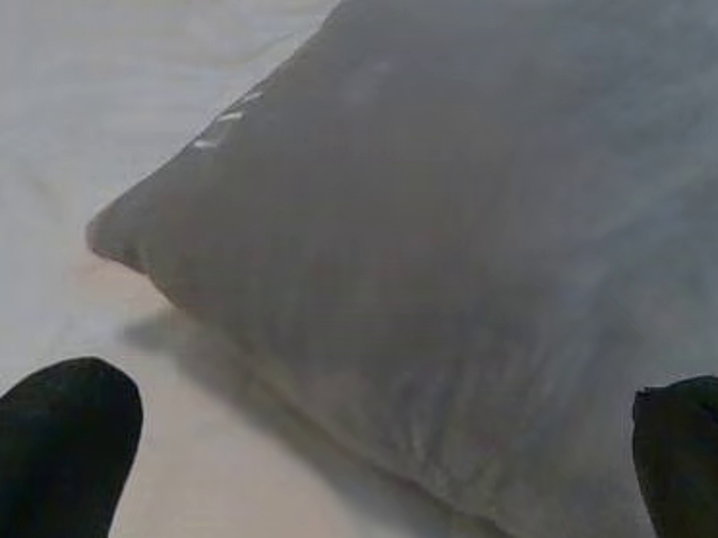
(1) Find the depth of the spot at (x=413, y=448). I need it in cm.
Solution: Roughly 23 centimetres
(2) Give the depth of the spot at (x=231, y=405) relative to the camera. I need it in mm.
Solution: Roughly 320 millimetres
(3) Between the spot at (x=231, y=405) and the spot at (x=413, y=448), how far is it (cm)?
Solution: Roughly 11 centimetres
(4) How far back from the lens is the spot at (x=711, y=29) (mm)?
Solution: Roughly 233 millimetres
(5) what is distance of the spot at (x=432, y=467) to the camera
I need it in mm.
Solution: Roughly 232 millimetres
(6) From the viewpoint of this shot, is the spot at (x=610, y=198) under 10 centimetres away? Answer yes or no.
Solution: No
